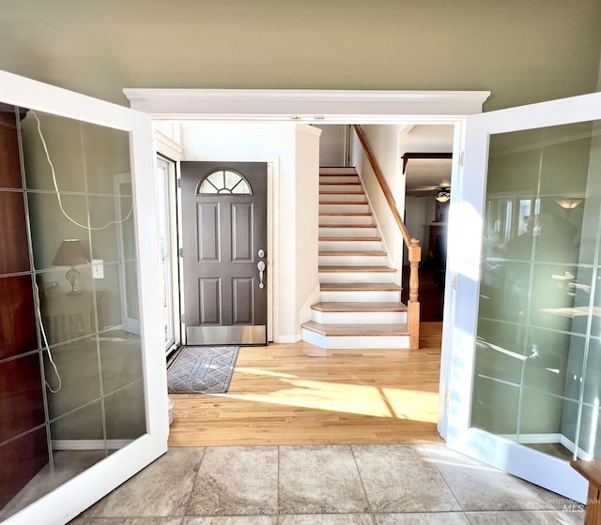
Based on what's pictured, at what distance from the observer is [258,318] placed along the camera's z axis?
3.92 meters

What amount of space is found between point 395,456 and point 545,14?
2643mm

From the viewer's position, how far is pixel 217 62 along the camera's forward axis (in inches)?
75.8

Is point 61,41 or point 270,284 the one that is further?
point 270,284

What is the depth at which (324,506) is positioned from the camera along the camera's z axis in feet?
5.72

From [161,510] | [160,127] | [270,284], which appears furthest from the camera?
[270,284]

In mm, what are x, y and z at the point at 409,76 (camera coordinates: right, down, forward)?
(612, -1042, 1970)

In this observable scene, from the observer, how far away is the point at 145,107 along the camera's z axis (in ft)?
6.29

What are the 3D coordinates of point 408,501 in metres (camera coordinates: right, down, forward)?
(0.54, 1.21, 1.78)

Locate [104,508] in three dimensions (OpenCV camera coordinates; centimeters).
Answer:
(-97, 122, 175)

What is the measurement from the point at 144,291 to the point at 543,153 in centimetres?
229

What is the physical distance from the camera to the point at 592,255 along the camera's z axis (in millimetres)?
1776

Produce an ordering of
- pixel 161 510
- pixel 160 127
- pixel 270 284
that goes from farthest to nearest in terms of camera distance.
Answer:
pixel 270 284 > pixel 160 127 > pixel 161 510

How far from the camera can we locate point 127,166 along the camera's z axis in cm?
188

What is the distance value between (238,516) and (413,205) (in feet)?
34.6

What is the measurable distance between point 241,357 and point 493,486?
239cm

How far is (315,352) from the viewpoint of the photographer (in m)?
3.75

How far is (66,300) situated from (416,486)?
2.09 m

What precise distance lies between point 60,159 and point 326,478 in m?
2.21

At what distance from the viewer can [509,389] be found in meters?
2.06

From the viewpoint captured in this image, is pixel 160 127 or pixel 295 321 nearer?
pixel 160 127

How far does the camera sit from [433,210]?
11.0m

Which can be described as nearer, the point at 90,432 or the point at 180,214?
the point at 90,432
